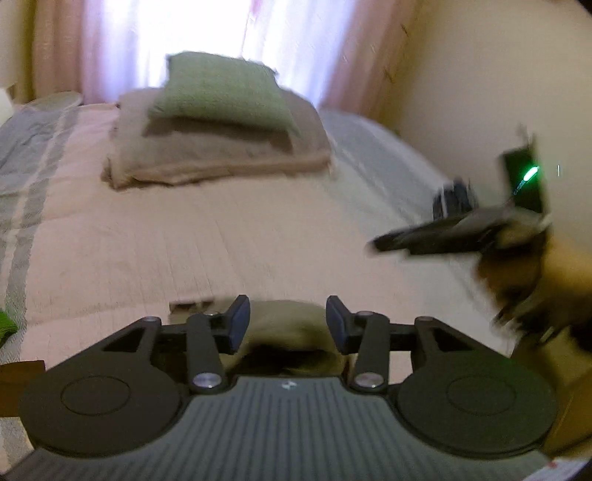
| point (362, 40) depth from viewpoint | 161.6 centimetres |
| range to the bed at (184, 236) | 52.0 centimetres |
